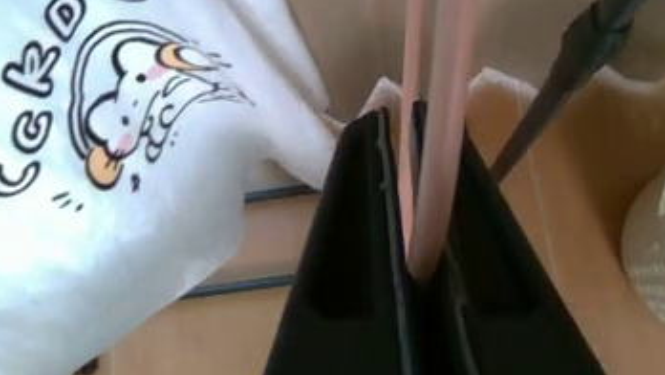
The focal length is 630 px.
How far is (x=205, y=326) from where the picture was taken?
3.879ft

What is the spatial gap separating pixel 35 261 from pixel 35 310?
48mm

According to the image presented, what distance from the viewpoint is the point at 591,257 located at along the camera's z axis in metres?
1.110

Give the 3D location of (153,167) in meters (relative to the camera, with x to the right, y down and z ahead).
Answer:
(-0.155, -0.018, 0.552)

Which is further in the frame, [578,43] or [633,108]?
[633,108]

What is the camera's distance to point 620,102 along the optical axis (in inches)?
46.17

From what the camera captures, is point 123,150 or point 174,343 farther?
point 174,343

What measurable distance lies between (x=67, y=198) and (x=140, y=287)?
0.238 m

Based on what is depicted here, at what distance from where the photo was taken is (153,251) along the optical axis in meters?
0.636

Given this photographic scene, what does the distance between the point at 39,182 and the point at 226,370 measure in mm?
825

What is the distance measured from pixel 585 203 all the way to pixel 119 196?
896 mm

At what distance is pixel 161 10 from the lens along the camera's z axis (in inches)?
15.29

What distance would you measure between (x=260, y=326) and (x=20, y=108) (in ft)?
2.828

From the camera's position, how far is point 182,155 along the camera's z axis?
0.606 m

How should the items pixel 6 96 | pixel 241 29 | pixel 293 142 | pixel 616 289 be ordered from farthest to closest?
pixel 616 289
pixel 293 142
pixel 241 29
pixel 6 96

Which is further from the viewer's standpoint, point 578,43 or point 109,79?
point 109,79

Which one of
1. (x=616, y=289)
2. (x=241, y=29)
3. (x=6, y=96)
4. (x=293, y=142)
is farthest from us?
(x=616, y=289)

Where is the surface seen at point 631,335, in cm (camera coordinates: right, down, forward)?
(52.1, 25.7, 107.1)

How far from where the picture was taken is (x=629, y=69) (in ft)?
3.584

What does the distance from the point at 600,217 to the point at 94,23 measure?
3.242ft

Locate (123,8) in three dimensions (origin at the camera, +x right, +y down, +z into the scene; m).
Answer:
(-0.129, -0.111, 0.385)

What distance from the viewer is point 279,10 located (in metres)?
0.518

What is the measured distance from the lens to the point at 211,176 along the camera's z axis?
68.8 centimetres
